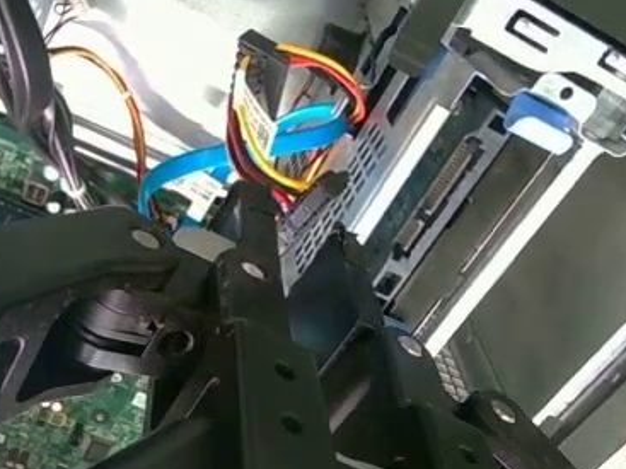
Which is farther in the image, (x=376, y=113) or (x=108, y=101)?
(x=108, y=101)

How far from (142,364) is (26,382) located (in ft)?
0.061

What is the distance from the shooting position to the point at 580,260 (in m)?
0.265

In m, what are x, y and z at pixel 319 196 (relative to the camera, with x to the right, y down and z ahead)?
(0.001, -0.008, 0.156)

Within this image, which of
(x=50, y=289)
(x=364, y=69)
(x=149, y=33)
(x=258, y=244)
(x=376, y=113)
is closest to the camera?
(x=50, y=289)

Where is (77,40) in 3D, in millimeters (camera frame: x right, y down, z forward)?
(-107, -89, 305)

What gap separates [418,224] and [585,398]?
7.6cm

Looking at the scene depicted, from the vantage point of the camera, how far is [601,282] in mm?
249

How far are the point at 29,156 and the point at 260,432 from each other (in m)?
0.279

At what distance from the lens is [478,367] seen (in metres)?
0.294

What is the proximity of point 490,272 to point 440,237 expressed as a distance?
0.75 inches

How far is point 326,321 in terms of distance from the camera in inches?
5.27

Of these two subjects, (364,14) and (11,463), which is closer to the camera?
(364,14)

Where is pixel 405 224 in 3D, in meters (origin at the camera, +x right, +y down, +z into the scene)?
(0.026, -0.003, 0.201)

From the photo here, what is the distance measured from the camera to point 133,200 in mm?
281

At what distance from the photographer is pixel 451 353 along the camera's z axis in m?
0.303

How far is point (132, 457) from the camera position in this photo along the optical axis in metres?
0.072

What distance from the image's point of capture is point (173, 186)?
284 mm

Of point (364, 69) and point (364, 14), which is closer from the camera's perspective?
point (364, 69)

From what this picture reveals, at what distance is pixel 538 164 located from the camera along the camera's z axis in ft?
0.628

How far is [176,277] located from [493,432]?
59 mm

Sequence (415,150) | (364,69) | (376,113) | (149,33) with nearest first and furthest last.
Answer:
1. (415,150)
2. (376,113)
3. (364,69)
4. (149,33)

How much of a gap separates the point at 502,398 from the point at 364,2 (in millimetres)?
229
